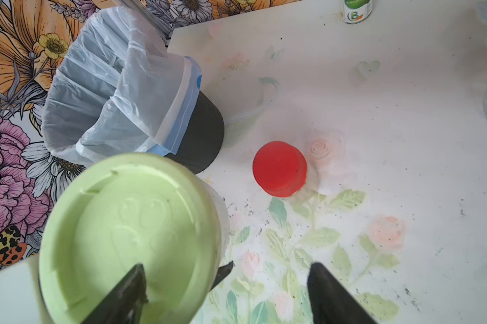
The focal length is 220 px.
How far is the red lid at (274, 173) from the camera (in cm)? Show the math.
True size ≈ 6.7 cm
Edge pixels: (261, 187), (298, 150)
Size in pixels = √((298 − 261)² + (187 − 150)²) = 52 px
Distance = focal length × true size ÷ size in pixels = 220 × 6.7 ÷ 52 = 28.3 cm
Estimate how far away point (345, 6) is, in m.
0.399
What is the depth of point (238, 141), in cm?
49.1
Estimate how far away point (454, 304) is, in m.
0.270
